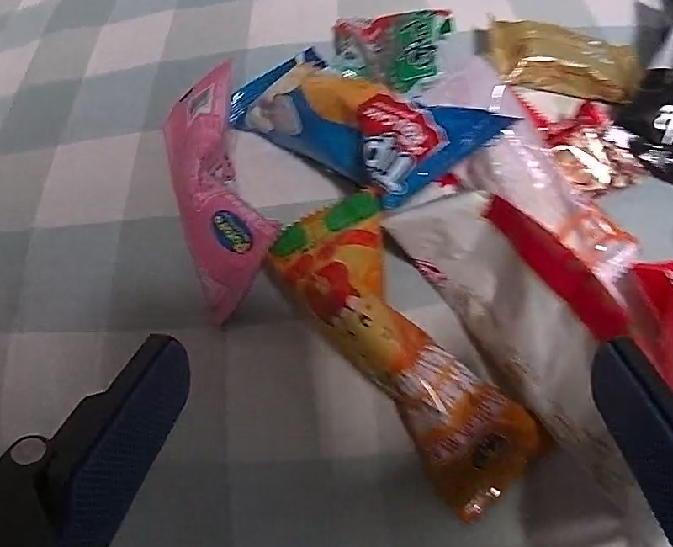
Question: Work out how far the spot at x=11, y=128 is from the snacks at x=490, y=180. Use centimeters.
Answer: 33.5 centimeters

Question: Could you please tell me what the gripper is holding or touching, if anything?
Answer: The gripper does not appear to be holding anything, as its jaws are open with a gap between them.

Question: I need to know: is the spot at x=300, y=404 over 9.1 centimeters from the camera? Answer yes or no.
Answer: yes

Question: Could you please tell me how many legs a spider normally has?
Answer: A spider normally has eight legs.

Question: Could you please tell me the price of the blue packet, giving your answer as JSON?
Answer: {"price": null, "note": "The price can't be told from the photo."}

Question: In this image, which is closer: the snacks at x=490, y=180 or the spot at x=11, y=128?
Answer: the snacks

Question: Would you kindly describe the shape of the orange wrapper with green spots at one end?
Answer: It is long and narrow, with flattened, wider ends.

